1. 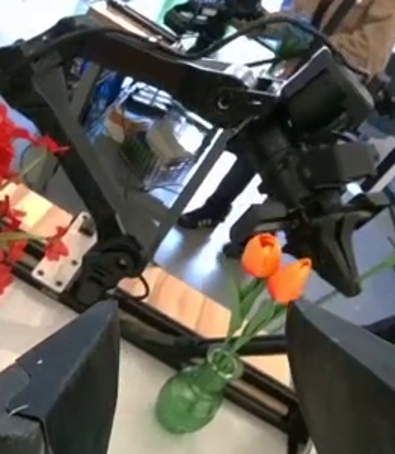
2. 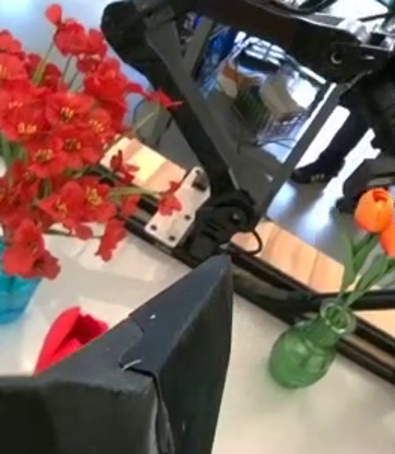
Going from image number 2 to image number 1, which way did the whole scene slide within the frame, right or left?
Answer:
left
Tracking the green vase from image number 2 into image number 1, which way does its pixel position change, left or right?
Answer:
left
